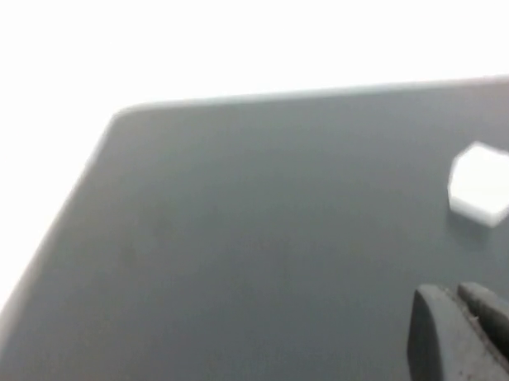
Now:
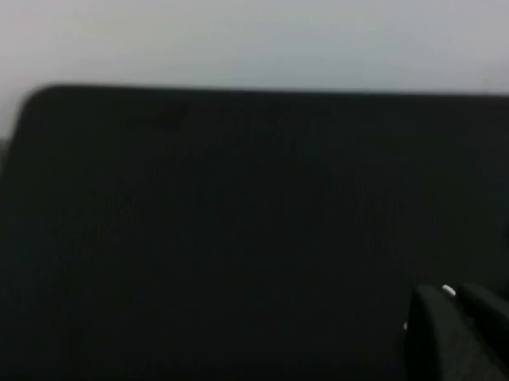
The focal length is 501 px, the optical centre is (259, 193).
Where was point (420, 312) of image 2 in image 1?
on the gripper
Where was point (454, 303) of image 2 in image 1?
on the gripper
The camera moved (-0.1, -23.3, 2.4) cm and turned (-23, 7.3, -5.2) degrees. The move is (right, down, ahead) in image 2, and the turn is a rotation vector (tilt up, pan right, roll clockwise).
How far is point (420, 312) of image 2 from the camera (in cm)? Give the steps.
Match in image 1: it moves with the camera, so can't triangulate
Depth by eye ≈ 10.8 cm
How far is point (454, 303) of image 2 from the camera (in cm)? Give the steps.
Match in image 1: it moves with the camera, so can't triangulate
Depth by eye ≈ 10.3 cm
